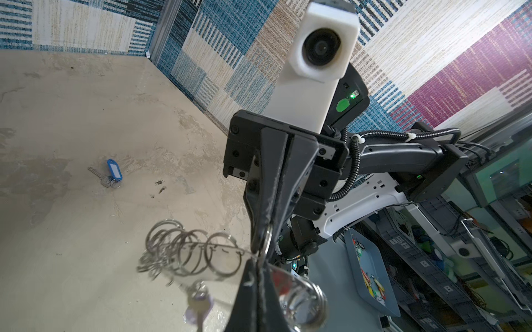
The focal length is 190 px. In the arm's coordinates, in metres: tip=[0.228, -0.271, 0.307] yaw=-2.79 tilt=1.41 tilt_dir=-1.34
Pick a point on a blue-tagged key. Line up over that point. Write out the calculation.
Blue-tagged key: at (113, 166)
Spot straight below the gripper: (253, 267)
Error right in the image ≈ -0.140 m
Error up in the image ≈ 0.249 m
Image right, in the arm's axes = (cos(yaw), sin(yaw)) = (cos(-2.79), sin(-2.79)) = (-0.939, -0.344)
Image up, in the arm's axes = (-sin(yaw), cos(yaw)) = (0.344, -0.939)
Move = error right · image right + error up · image up = -0.140 · (-0.939, -0.344) + 0.249 · (0.344, -0.939) = (0.217, -0.186) m
Goal = tip + move = (0.228, -0.271) + (0.217, -0.186) = (0.445, -0.457) m
Distance to move = √(0.217² + (-0.186)²) = 0.286 m
Lined up to begin with (within 0.02 m)? 0.286 ≥ 0.02, so no
